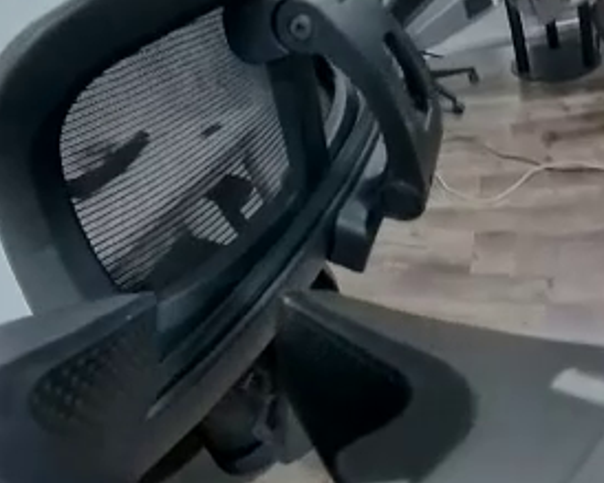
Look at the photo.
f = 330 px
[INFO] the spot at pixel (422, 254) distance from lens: 141.1 cm
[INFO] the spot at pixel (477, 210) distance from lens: 142.2 cm
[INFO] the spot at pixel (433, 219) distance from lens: 151.1 cm
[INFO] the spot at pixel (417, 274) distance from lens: 135.4 cm
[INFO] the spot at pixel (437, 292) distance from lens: 125.4 cm
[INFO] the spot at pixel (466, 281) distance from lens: 122.7 cm
